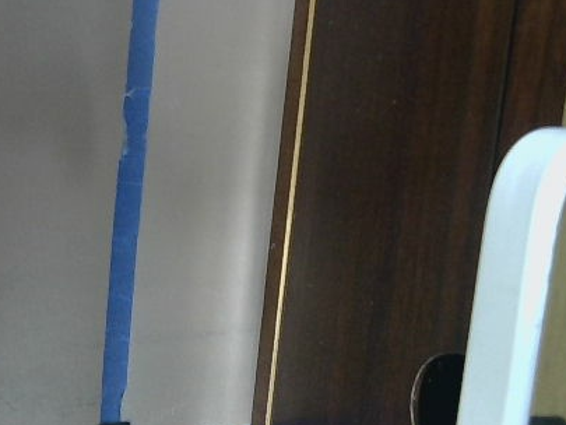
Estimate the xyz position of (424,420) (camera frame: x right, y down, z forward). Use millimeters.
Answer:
(44, 64, 202)

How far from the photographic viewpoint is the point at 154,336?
0.26 m

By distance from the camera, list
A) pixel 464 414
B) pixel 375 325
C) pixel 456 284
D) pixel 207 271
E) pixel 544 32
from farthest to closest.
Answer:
pixel 207 271, pixel 375 325, pixel 456 284, pixel 544 32, pixel 464 414

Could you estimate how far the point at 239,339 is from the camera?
0.925 ft

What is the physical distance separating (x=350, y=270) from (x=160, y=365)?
8.9 centimetres

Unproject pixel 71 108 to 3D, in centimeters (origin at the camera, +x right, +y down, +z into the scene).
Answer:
(-7.6, -3.7, 23.1)

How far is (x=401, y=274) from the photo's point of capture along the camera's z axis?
213 millimetres

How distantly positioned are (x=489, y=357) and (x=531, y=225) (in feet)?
0.10

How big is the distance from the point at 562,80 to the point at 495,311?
0.214 feet

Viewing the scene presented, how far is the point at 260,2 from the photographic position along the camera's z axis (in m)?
0.26

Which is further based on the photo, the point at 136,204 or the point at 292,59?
the point at 292,59

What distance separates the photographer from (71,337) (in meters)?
0.24

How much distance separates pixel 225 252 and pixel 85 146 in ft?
0.24

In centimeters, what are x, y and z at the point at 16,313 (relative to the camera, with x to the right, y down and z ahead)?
(-9.6, 3.6, 23.2)

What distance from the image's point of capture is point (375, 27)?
0.23m

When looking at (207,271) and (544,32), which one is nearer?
(544,32)

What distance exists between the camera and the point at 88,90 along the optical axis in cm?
23.3

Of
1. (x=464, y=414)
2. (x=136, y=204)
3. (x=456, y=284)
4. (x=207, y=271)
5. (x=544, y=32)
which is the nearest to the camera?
(x=464, y=414)

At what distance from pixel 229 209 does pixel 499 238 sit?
5.96 inches

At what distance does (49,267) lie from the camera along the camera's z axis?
23.6cm

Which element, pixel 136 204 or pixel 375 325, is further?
pixel 136 204

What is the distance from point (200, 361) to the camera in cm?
27.4

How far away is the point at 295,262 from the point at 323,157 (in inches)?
1.79
